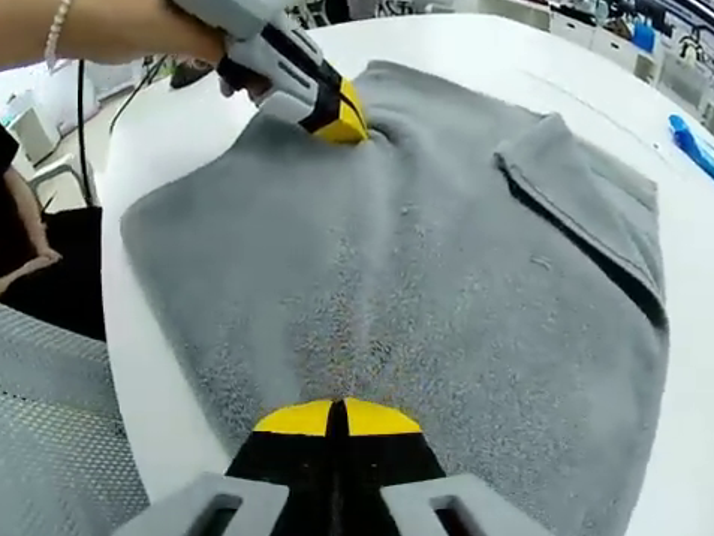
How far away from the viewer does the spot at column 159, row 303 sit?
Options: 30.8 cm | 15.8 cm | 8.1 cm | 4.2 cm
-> 15.8 cm
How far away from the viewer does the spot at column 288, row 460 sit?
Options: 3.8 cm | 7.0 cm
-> 7.0 cm
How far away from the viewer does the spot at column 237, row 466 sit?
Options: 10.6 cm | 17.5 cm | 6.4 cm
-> 6.4 cm
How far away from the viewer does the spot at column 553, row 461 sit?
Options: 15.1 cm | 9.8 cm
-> 9.8 cm
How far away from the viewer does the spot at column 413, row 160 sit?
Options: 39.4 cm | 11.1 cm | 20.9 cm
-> 20.9 cm
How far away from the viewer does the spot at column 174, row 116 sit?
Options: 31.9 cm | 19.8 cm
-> 31.9 cm
